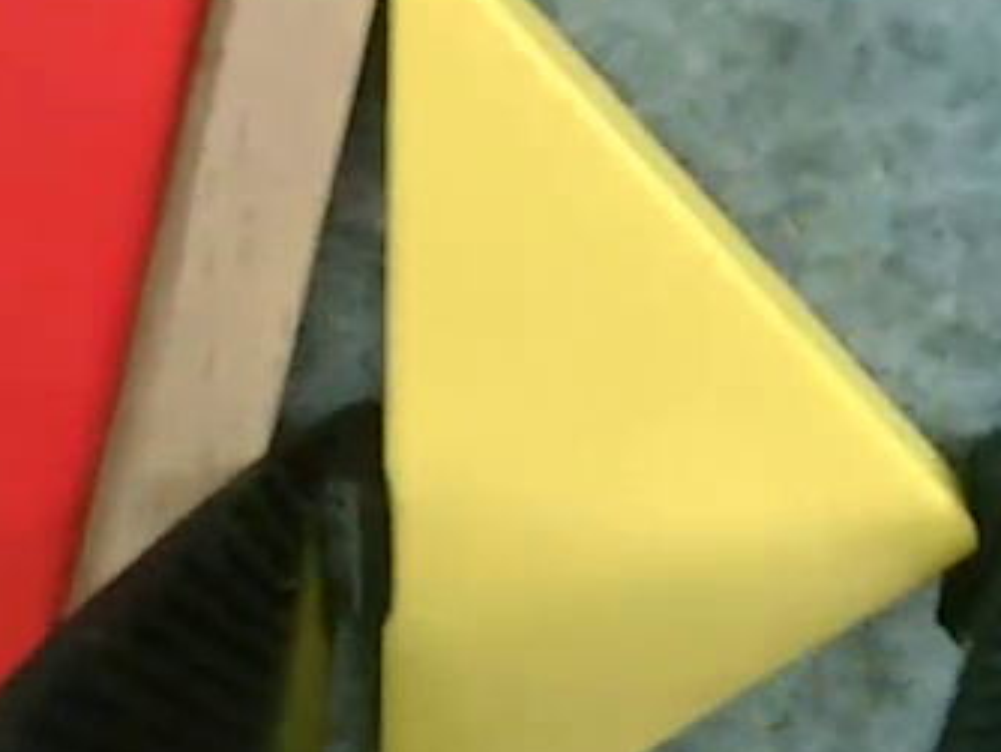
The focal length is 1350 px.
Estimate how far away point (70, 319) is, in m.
0.102
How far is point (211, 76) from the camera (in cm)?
9.5
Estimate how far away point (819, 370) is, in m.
0.099
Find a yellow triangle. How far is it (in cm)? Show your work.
Location: (654, 486)
Opposite edges: (386, 395), (887, 400)
Span in the image = √((887 − 386)² + (400 − 395)²) = 501 px
True span ≈ 3.8 cm
Depth = focal length × true span / span in the image = 1350 × 3.8 / 501 = 10.2 cm
